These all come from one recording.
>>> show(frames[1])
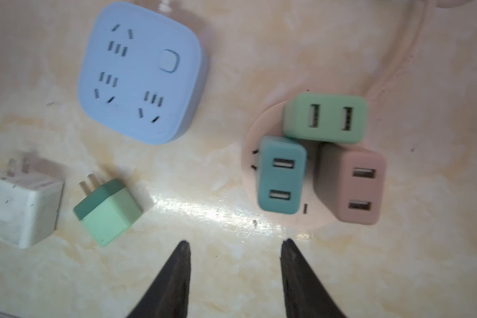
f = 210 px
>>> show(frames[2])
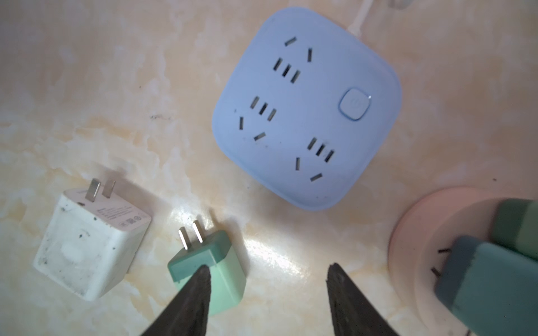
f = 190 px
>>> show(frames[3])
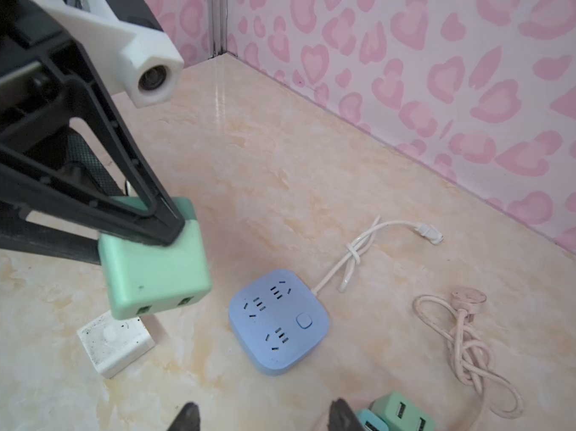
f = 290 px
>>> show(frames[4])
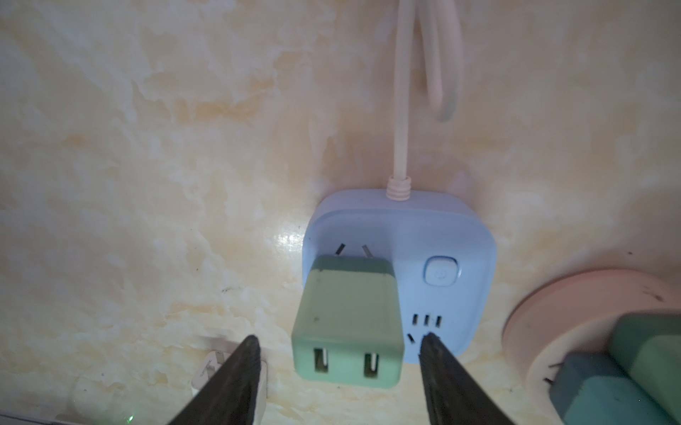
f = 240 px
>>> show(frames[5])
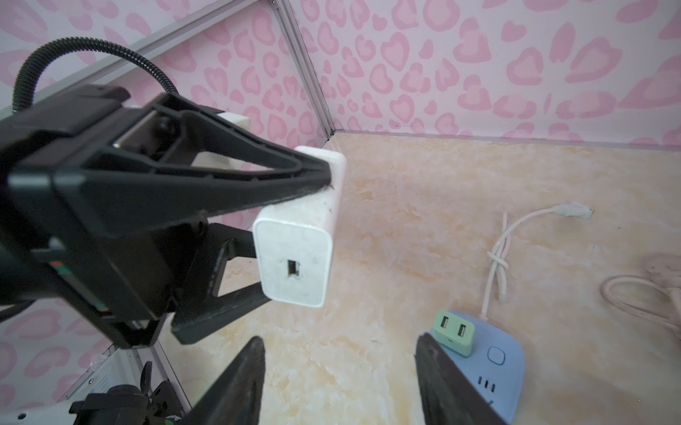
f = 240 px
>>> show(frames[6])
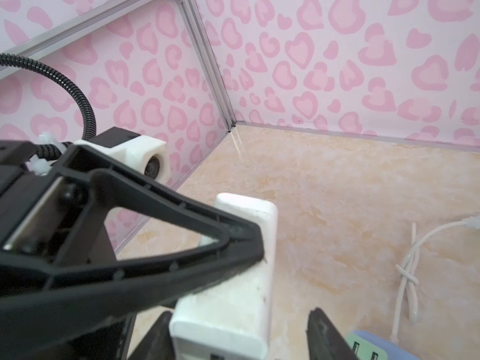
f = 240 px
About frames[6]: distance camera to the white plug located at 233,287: 8.2 centimeters
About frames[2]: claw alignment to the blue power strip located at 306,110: right 2.5 centimeters; up 6.6 centimeters
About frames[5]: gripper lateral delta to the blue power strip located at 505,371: right 18.3 centimeters
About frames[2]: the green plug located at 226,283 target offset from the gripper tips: left 2.6 centimeters; down 3.5 centimeters; forward 2.0 centimeters
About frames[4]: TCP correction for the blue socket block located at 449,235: right 5.3 centimeters; up 2.9 centimeters
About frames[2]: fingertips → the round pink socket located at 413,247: 10.0 centimeters
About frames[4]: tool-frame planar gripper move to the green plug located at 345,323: right 0.4 centimeters; up 1.5 centimeters
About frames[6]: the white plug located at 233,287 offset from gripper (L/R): left 0.1 centimeters
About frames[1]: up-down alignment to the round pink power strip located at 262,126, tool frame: up 2.0 centimeters
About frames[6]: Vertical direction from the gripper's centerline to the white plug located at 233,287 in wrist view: up
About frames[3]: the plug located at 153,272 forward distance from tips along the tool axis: 4.0 centimeters
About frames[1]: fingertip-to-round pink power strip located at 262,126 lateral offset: right 2.5 centimeters
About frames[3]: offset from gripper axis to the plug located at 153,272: left 4.3 centimeters; up 2.9 centimeters
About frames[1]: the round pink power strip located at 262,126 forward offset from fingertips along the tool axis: 8.8 centimeters
